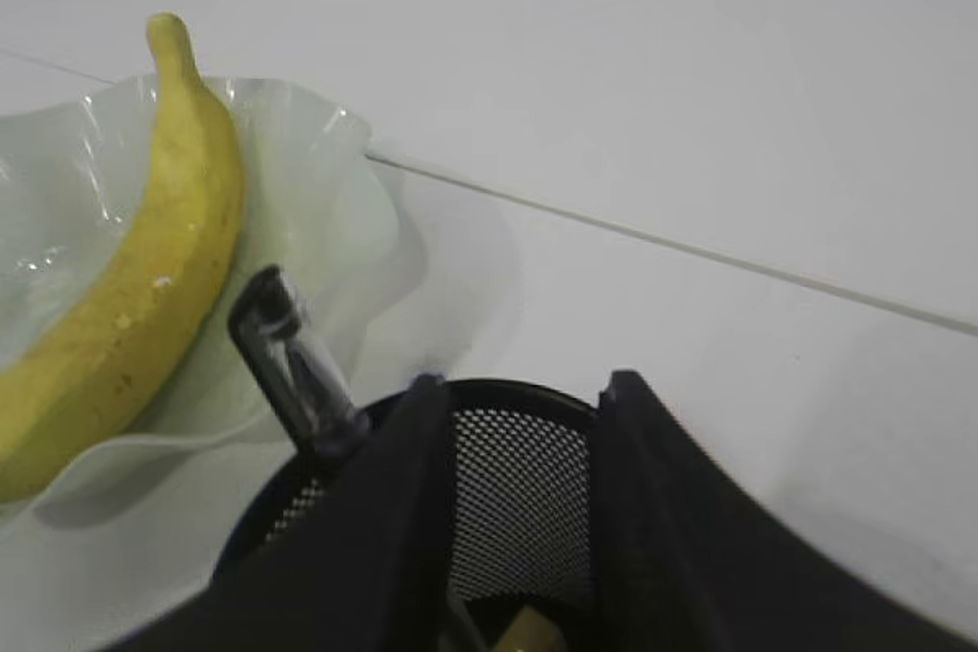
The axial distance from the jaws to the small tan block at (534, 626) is 0.046 m.
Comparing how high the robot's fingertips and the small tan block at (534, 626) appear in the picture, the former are higher.
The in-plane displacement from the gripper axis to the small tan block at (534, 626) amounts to 0.004 m to the right and 0.104 m down.
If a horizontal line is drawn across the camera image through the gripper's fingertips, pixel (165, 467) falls below it.
